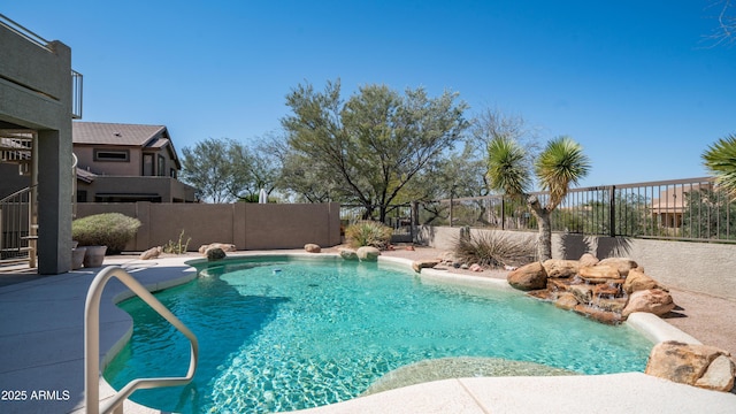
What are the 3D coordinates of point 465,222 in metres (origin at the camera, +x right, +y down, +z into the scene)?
(3.98, 0.64, 14.73)

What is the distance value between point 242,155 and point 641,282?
30.3 m

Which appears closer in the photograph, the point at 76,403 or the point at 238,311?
the point at 76,403

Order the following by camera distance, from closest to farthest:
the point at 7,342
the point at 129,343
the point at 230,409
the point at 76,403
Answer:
the point at 76,403
the point at 230,409
the point at 7,342
the point at 129,343

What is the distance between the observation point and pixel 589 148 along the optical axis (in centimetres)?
862

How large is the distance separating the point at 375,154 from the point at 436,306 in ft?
35.8

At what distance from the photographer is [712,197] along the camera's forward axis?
21.7ft

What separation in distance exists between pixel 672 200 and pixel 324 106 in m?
13.1

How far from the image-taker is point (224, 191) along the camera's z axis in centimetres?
3203

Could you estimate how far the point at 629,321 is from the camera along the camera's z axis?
5.34 m

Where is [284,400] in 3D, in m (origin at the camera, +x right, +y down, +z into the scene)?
(-0.77, 1.80, 3.33)

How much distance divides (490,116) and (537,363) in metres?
20.0

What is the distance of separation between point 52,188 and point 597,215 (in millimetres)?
12086

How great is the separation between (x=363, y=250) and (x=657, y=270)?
8.05m

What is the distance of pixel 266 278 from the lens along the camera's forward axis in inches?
373

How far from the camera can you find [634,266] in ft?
23.0

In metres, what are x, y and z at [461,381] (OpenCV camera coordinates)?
(0.77, 1.44, 2.97)

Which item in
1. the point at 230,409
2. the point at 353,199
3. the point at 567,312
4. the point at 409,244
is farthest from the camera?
the point at 353,199

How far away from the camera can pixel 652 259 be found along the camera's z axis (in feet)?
23.7

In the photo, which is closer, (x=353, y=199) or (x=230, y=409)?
(x=230, y=409)

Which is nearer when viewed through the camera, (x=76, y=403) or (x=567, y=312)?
(x=76, y=403)

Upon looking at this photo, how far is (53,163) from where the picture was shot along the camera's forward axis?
747 centimetres

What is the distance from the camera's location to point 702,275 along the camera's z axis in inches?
247
